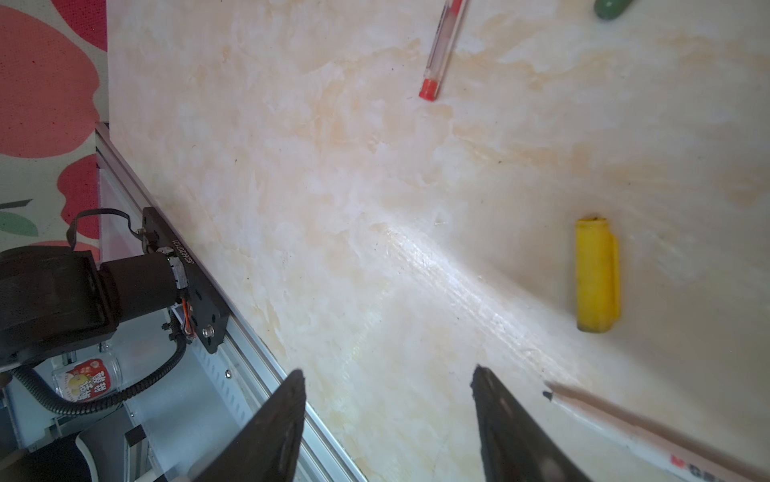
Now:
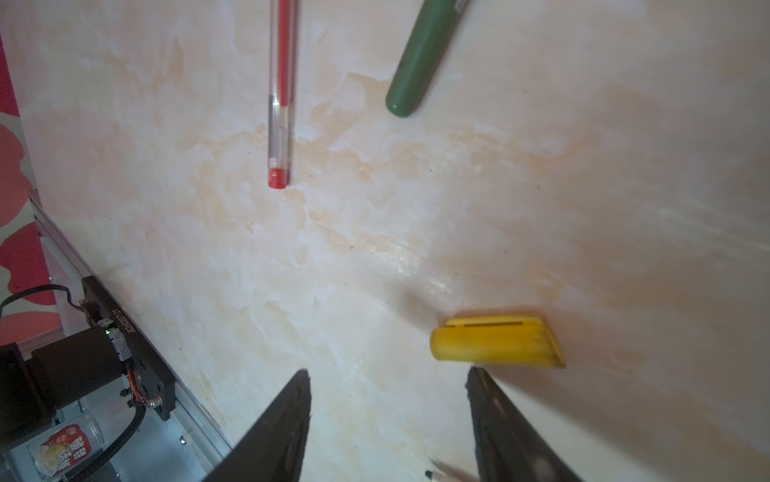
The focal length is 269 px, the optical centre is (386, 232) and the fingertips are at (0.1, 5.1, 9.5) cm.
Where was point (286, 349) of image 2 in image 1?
[386, 273]
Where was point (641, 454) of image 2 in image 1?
out of view
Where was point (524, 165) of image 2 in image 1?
[745, 65]
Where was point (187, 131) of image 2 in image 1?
[318, 51]
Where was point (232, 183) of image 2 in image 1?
[361, 102]
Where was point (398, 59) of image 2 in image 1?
out of view
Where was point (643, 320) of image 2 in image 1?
out of view
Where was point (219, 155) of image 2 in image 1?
[352, 74]
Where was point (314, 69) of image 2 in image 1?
out of view
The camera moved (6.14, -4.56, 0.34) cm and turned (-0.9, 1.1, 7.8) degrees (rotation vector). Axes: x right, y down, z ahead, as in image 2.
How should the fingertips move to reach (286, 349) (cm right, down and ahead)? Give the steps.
Same point in image 1: (386, 273)
Lens distortion: small
Without the rotation = (386, 273) rotated by (0.9, -1.1, -7.8) degrees = (386, 269)
Parallax in x = 386 - 286 = 100 px
Pixels from centre = 386 - 386 = 0 px
Depth = (focal length · move right - pixels from centre · move ahead) / parallax = (269 · 6.14 - 0 · 0.34) / 100 = (1651.66 - 0) / 100 = 1651.66 / 100 = 16.5 cm
Right of the camera ≈ -6.2 cm
Down from the camera ≈ 6.7 cm
From the fingertips = (right, down, depth) - fingertips = (-6.2, 6.7, 16.5) - (0.1, 5.1, 9.5) = (-6.3, 1.6, 7.0) cm
Between the fingers? no
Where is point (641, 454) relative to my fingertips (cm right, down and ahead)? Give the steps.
Same point in image 1: out of view, so can't triangulate
Depth ≈ 8.4 cm
Right of the camera ≈ 7.9 cm
Down from the camera ≈ 6.4 cm
From the fingertips = (right, down, depth) - fingertips = (7.9, 6.4, 8.4) - (0.1, 5.1, 9.5) = (7.8, 1.3, -1.1) cm
Between the fingers? no
